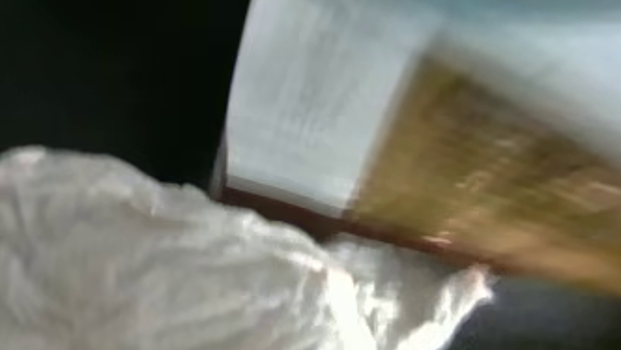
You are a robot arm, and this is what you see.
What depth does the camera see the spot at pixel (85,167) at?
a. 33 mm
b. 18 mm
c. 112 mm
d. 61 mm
c
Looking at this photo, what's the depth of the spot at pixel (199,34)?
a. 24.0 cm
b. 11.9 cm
b
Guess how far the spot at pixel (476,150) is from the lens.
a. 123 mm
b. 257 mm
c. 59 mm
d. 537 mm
a
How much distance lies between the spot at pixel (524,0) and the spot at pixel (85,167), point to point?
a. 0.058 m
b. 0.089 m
b
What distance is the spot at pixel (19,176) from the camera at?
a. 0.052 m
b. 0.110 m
b
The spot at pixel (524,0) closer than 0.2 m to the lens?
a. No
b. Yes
b
